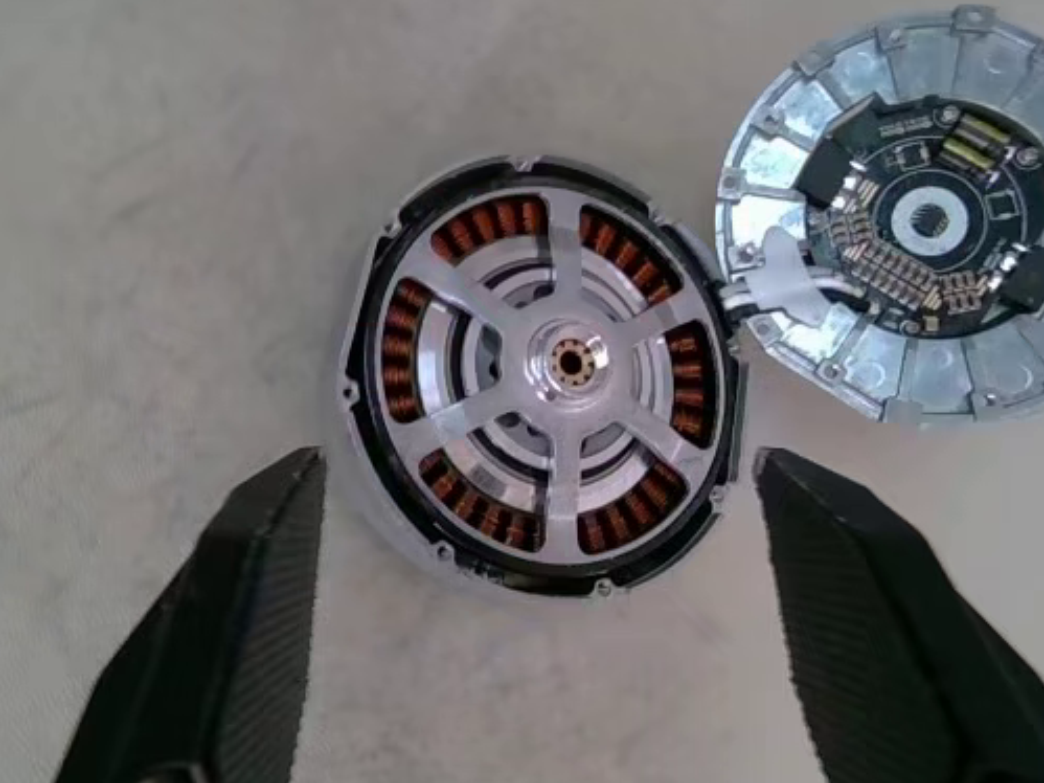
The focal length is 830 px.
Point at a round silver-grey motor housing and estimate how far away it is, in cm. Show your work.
Location: (927, 193)
Endpoints: (924, 13), (924, 421)
Size in pixels = 421 − 13 = 408 px
Actual size ≈ 8.7 cm
Depth = focal length × actual size / size in pixels = 830 × 8.7 / 408 = 17.7 cm
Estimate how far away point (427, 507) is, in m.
0.158
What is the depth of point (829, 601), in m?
0.086
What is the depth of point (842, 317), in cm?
17.6
